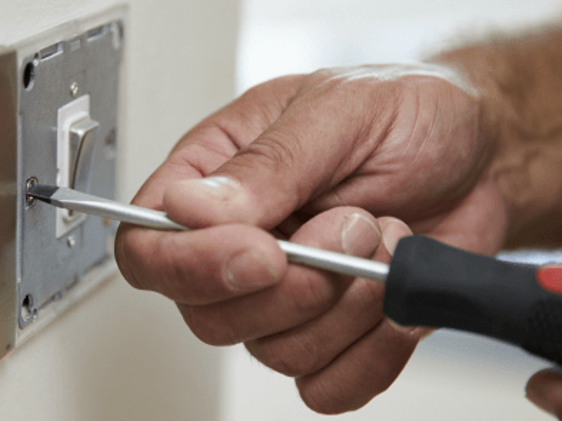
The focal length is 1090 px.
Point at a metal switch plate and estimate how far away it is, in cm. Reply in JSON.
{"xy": [77, 163], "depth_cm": 32.1}
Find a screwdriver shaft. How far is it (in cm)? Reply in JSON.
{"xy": [170, 224], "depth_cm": 30.4}
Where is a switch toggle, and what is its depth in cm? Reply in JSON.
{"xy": [75, 154], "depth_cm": 31.9}
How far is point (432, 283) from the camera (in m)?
0.278
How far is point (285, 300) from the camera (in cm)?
32.5
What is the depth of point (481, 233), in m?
0.464
